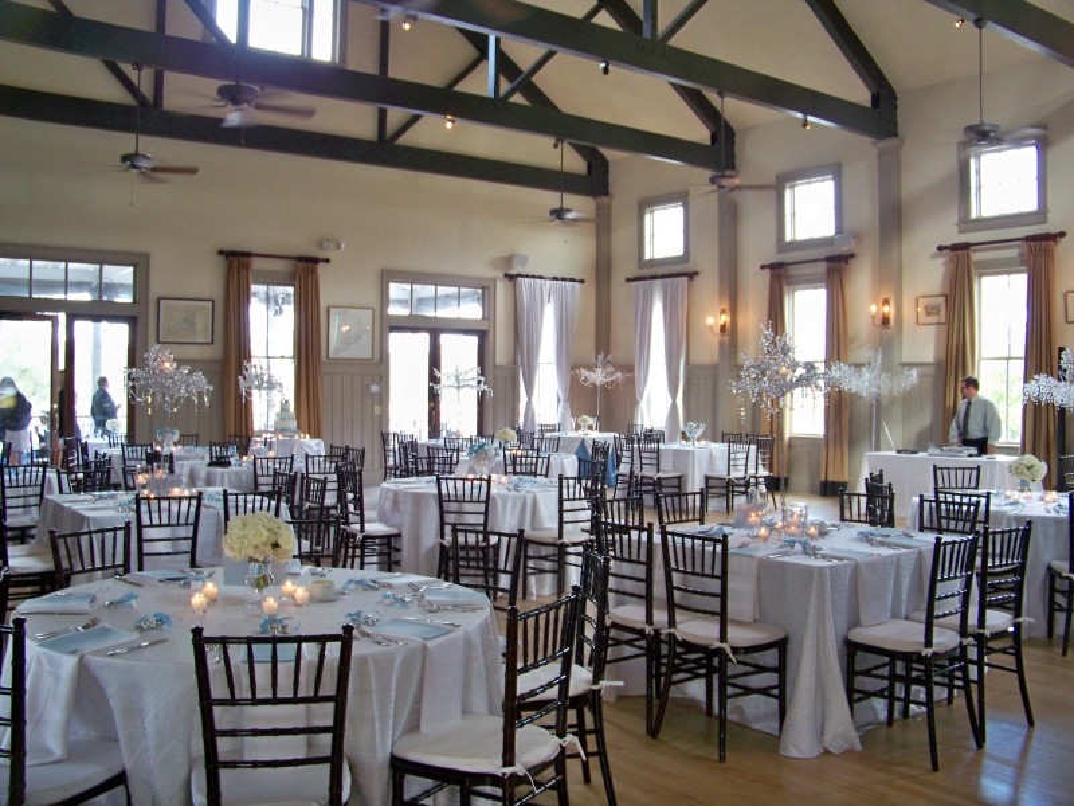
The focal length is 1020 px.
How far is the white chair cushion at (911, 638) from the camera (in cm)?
432.0
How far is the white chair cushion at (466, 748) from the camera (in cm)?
300.4
